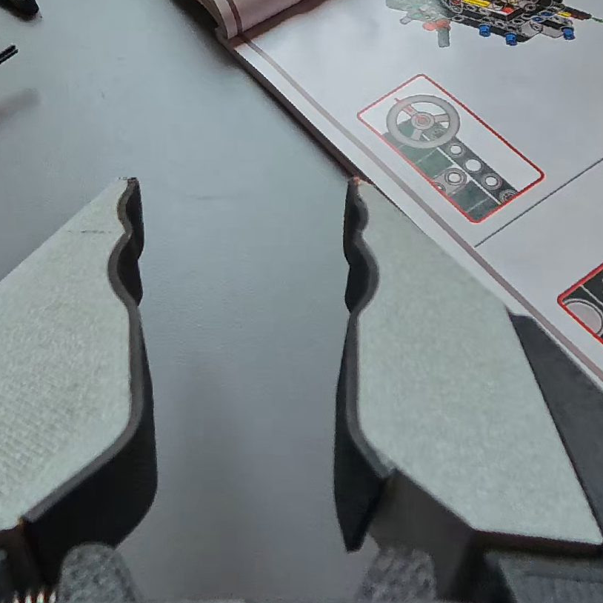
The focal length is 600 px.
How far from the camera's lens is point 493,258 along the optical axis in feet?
0.616

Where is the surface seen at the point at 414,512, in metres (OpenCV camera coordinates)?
(0.012, 0.023, 0.071)

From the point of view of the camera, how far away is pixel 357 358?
0.286ft

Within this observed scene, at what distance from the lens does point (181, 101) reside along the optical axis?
0.224 m

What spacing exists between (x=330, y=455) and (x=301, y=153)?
0.105 metres

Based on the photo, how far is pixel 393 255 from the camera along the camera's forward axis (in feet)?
0.355

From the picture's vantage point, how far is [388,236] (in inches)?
4.44

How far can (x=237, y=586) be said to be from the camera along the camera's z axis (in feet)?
0.506

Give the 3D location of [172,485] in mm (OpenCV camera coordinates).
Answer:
(-36, 49, 164)

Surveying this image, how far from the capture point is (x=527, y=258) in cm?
18.7

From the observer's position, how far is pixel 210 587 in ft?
0.506

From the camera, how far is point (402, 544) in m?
0.075

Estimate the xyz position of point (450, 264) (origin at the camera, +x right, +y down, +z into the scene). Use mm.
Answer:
(25, -7, 107)
